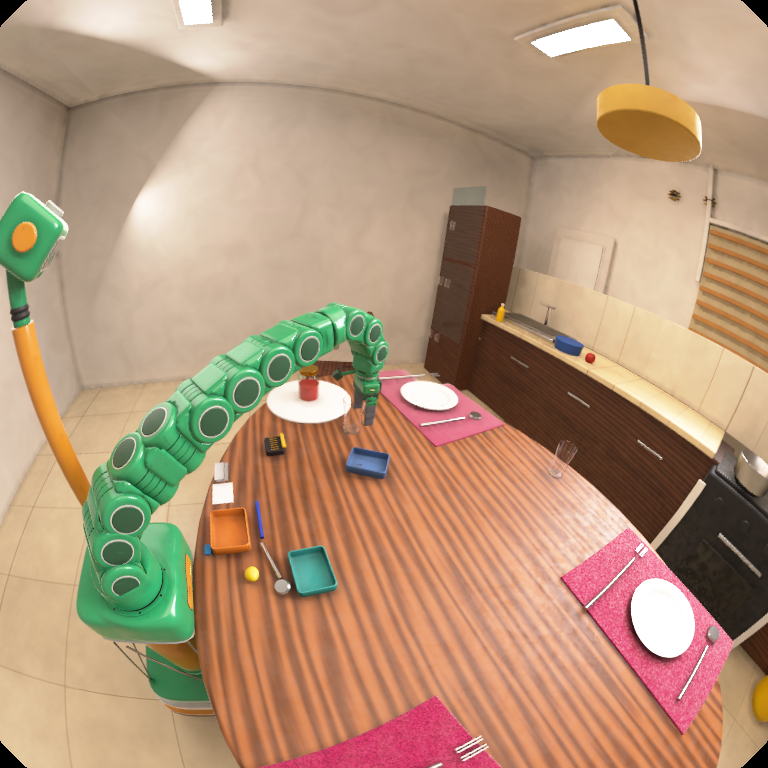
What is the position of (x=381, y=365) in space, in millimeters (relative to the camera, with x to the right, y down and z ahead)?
(-7, -53, 909)

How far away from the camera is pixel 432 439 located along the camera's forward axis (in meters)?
1.289

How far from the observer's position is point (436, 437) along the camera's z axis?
1.305m

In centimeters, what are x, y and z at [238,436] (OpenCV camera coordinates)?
(-57.6, 20.8, 115.1)

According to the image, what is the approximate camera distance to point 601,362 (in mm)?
2245

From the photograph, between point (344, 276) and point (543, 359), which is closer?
point (543, 359)

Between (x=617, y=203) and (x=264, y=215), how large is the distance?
145.89 inches

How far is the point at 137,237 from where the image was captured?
2119 millimetres

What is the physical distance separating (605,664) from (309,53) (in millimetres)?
3625

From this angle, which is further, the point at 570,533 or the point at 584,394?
the point at 584,394

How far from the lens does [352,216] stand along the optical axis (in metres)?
2.904

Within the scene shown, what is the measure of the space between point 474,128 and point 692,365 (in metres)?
3.384

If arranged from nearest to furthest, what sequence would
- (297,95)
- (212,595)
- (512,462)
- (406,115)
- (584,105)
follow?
1. (212,595)
2. (512,462)
3. (584,105)
4. (297,95)
5. (406,115)

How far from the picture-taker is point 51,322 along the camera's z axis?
5.845 feet

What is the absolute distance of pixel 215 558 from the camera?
67.0 cm

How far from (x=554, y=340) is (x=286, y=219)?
2708 millimetres

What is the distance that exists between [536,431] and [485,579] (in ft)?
7.156

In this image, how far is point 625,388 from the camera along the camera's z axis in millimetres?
1779

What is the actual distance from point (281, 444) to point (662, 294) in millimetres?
3466

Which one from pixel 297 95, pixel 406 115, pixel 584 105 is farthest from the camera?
pixel 406 115

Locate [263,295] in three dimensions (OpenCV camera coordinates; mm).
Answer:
(-1210, -889, 2936)

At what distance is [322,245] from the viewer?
2.936m

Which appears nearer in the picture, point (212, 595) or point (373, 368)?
point (212, 595)
